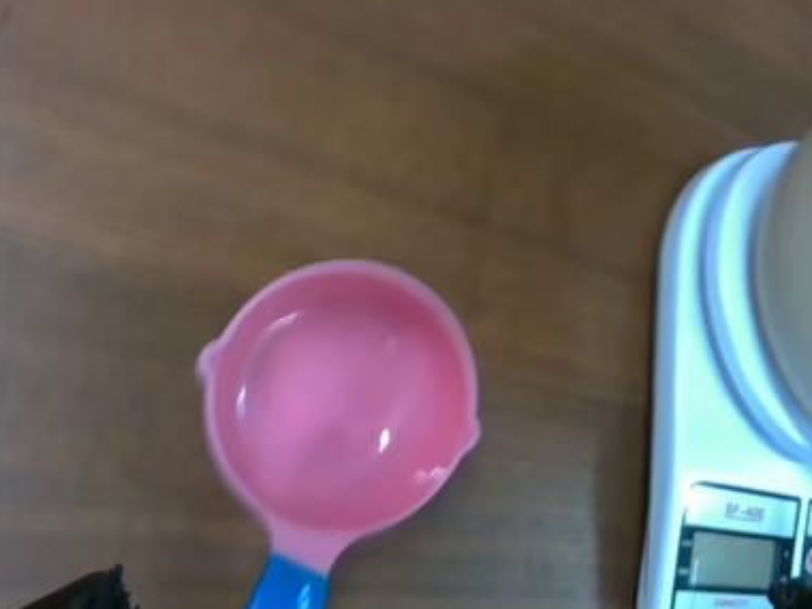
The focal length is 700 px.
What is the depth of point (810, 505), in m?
0.294
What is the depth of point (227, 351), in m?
0.173
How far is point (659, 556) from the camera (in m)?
0.256
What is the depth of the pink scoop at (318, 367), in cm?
19.1
